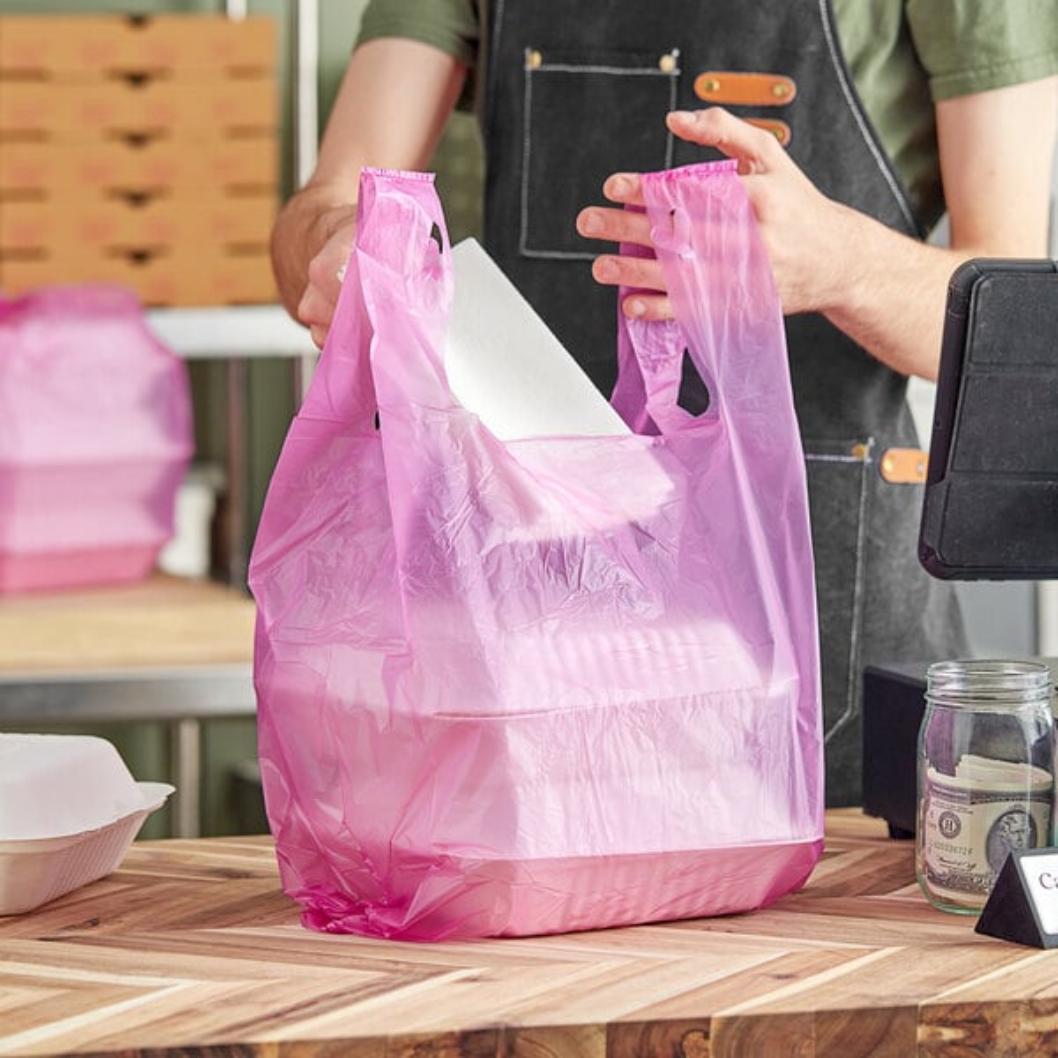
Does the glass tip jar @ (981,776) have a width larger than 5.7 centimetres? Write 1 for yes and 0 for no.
1

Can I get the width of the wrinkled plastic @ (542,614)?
36 centimetres

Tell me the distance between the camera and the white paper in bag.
The white paper in bag sits about 194 centimetres away.

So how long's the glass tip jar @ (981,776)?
My estimate is 16 centimetres.

